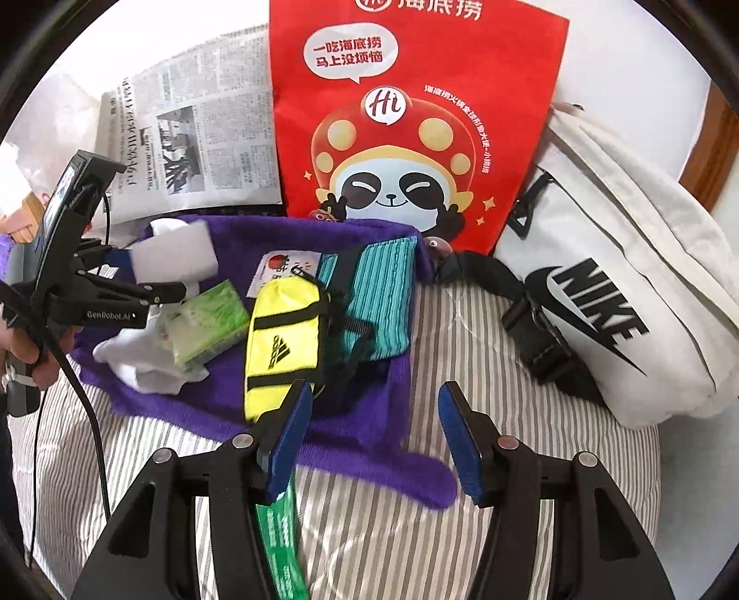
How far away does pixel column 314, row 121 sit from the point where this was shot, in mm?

202mm

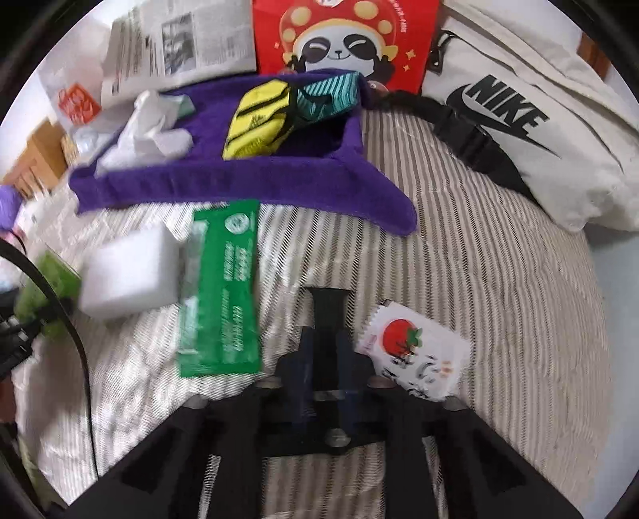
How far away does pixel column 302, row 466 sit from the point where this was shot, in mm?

99mm

